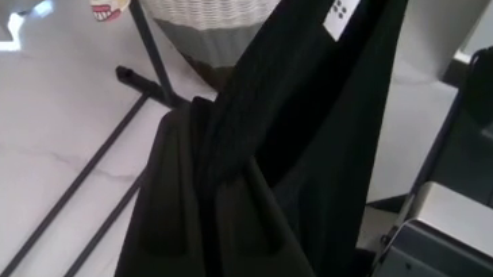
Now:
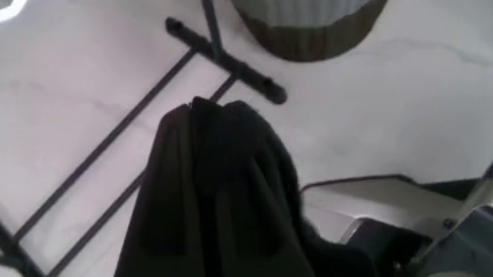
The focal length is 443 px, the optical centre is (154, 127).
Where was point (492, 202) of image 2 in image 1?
[418, 216]
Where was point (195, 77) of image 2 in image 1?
[150, 120]
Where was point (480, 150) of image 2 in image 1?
[418, 164]
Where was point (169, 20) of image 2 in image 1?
[120, 69]
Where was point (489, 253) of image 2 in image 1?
[423, 263]
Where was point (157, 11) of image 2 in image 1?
[107, 61]
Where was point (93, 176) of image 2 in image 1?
[59, 229]
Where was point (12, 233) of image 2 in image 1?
out of view
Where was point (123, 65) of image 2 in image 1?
[79, 116]
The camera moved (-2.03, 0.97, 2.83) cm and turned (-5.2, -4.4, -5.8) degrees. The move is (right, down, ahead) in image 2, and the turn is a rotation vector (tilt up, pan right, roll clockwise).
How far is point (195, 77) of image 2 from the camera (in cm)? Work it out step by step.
In image 1: (150, 120)
Lens distortion: small
Without the rotation = (150, 120) rotated by (5.2, 4.4, 5.8) degrees = (187, 81)
Parallax in x = 187 - 195 = -8 px, too small to triangulate
Depth: about 114.7 cm
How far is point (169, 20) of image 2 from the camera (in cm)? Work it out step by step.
In image 1: (120, 69)
Lens distortion: small
Without the rotation = (120, 69) rotated by (5.2, 4.4, 5.8) degrees = (162, 26)
Parallax in x = 162 - 169 = -7 px, too small to triangulate
Depth: about 121.6 cm
